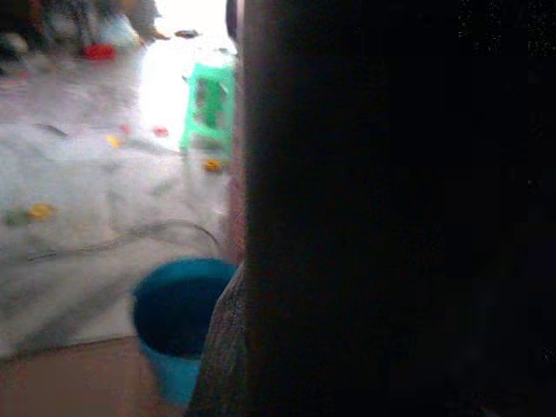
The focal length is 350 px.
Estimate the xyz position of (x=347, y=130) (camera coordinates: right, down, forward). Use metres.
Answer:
(0.010, -0.011, 0.052)

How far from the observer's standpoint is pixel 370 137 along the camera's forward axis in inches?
2.06

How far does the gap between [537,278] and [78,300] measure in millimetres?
1089

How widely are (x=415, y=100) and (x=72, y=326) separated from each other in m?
1.05

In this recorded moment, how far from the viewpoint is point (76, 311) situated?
0.93 metres

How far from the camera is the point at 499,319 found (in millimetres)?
64

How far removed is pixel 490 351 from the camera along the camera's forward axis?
0.07 m

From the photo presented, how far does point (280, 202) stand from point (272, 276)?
12 millimetres

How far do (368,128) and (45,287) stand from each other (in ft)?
3.76

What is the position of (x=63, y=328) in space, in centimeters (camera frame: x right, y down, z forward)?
(-53.5, 31.0, 88.9)

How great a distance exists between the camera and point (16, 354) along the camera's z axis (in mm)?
836

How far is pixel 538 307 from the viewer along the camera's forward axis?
0.06 metres

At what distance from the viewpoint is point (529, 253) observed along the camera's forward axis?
6.1 centimetres

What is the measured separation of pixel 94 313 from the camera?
92.9 centimetres

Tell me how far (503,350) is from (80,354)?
0.99 m

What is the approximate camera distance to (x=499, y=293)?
0.06 m

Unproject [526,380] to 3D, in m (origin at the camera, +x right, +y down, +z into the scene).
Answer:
(0.047, 0.033, 0.068)
